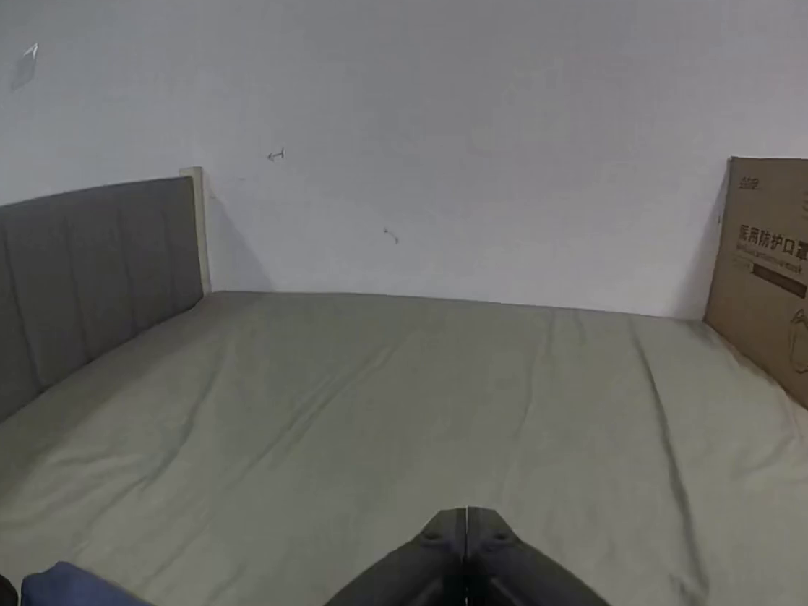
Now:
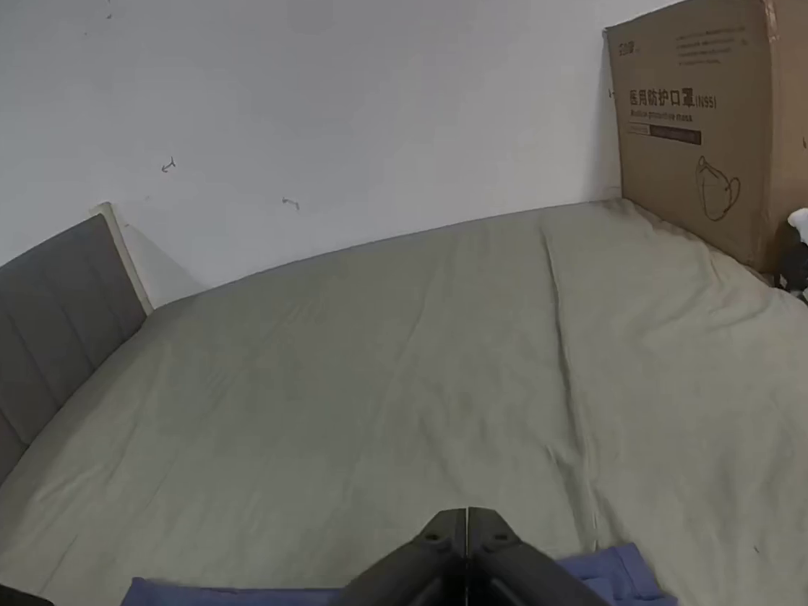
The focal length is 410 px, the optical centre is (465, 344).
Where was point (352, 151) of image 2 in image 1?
[469, 204]
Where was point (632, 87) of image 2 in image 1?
[744, 222]
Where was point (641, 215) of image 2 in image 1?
[724, 346]
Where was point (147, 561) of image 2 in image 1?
[203, 605]
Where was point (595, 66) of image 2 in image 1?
[712, 191]
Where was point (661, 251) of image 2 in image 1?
[748, 391]
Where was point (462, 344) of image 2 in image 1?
[579, 446]
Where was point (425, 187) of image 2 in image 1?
[528, 262]
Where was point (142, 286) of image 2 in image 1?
[207, 263]
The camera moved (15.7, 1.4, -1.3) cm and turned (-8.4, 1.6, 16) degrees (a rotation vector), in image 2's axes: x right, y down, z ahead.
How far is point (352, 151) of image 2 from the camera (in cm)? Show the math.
Same point in image 1: (469, 204)
Lens distortion: too large to triangulate
Depth by eye ≈ 96.5 cm
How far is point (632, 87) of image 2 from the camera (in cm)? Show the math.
Same point in image 1: (744, 222)
Lens distortion: too large to triangulate
Depth by eye ≈ 85.6 cm
